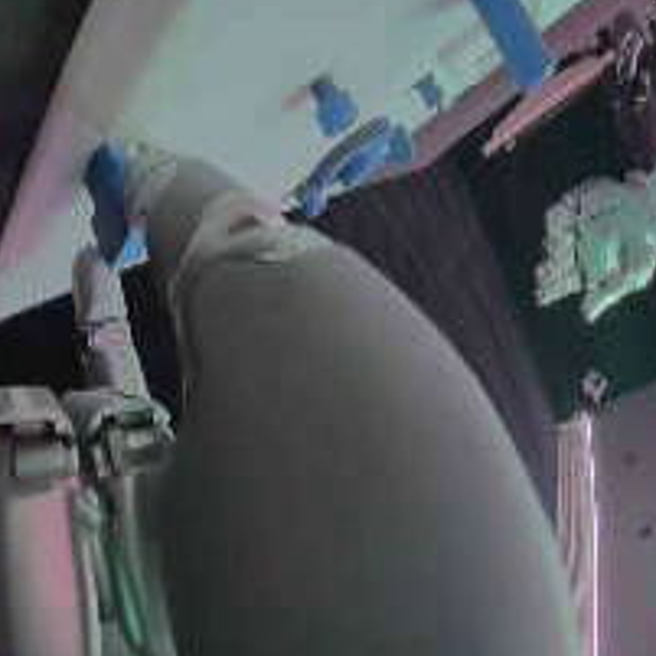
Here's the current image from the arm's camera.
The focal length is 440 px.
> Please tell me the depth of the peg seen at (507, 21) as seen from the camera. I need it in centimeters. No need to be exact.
about 14 centimeters
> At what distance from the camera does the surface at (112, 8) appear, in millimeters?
about 76 millimeters
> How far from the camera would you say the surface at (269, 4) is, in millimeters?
about 90 millimeters
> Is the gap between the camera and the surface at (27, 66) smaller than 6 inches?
yes
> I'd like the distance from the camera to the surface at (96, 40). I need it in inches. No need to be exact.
about 3 inches
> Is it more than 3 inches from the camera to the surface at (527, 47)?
yes
